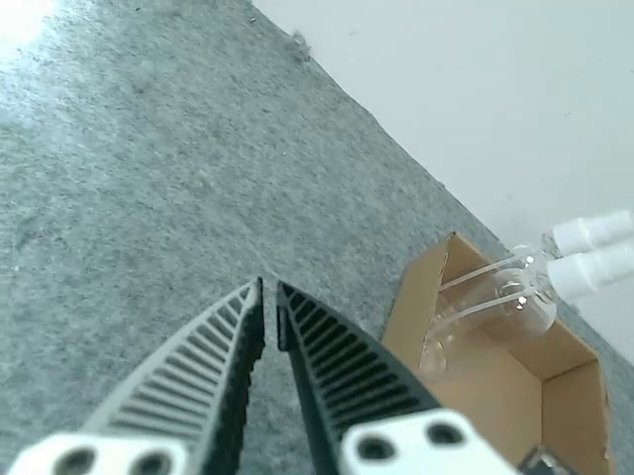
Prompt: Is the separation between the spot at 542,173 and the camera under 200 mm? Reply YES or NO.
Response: NO.

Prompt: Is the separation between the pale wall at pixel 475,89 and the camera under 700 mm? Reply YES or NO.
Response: YES.

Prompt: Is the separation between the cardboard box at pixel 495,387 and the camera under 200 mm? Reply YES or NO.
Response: NO.

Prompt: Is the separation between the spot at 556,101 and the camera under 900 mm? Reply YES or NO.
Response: YES.

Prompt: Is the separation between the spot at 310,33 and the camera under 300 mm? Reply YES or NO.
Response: NO.

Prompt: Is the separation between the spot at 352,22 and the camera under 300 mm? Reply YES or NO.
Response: NO.

